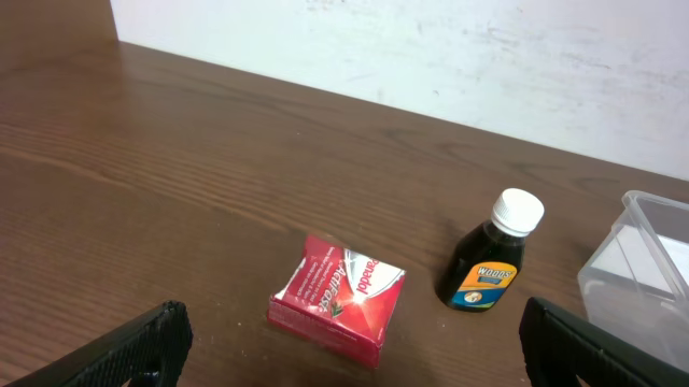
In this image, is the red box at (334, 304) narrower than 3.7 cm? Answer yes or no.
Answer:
No
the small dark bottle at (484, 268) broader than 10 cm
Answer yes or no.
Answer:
No
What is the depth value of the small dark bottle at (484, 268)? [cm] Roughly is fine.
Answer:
Approximately 26 cm.
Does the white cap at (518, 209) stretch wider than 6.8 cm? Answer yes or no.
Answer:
No
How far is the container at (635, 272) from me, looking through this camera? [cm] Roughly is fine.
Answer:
Depth: 27 cm.
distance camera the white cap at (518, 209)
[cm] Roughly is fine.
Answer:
I'd estimate 23 cm.
